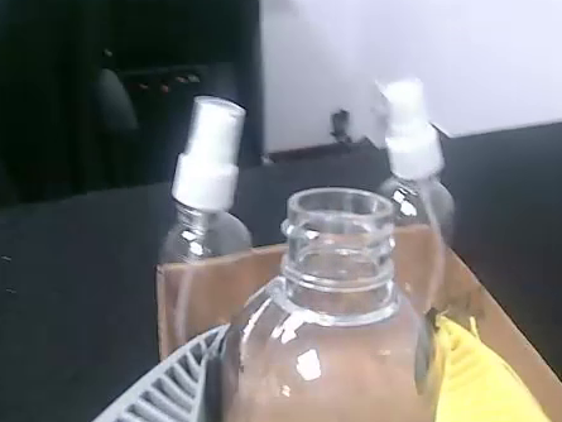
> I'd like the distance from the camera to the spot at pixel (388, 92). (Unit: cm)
The camera is 23.3 cm from the spot at pixel (388, 92).
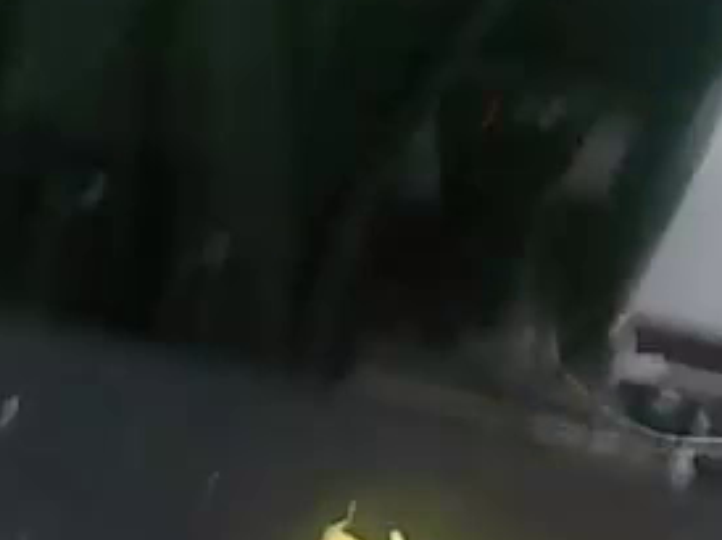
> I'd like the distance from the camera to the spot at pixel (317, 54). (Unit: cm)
The camera is 55.9 cm from the spot at pixel (317, 54).
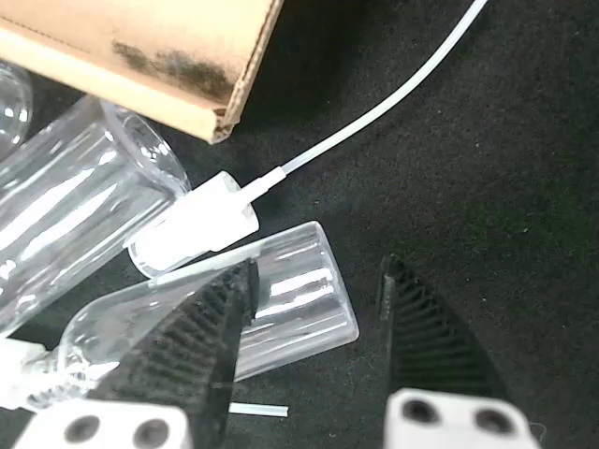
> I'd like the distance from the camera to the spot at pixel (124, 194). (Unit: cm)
The camera is 14.6 cm from the spot at pixel (124, 194).
